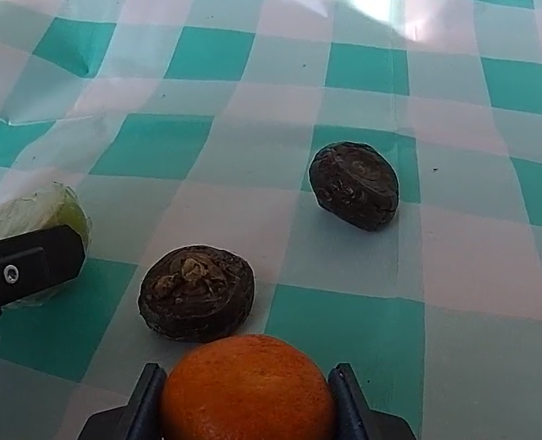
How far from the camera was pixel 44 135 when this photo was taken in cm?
26.2

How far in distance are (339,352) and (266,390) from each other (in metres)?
0.06

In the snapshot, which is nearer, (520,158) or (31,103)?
(520,158)

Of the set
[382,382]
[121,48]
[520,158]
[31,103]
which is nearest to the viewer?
[382,382]

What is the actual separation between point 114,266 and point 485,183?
0.18 m

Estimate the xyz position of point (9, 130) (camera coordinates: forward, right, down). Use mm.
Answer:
(276, -184, -68)

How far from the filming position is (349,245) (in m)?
0.18

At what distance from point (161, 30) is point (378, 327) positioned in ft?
0.93

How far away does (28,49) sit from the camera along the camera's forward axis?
290 millimetres

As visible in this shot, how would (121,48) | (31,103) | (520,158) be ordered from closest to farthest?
(520,158), (31,103), (121,48)

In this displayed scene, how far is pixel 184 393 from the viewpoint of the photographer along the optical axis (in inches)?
3.85

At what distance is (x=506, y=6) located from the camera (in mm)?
298

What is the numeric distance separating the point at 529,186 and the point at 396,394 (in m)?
0.14

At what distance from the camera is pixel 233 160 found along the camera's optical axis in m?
0.23

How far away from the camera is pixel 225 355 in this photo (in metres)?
0.10

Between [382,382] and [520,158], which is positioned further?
[520,158]

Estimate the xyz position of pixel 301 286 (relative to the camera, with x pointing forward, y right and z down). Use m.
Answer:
(0.167, 0.011, 0.025)

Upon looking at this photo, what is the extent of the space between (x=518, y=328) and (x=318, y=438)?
0.10 m

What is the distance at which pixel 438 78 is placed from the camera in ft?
0.94

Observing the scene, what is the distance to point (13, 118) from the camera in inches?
11.08

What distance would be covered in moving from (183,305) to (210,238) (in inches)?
2.10

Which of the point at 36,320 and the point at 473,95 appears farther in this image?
the point at 473,95

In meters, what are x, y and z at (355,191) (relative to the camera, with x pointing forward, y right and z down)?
(0.176, 0.033, -0.011)
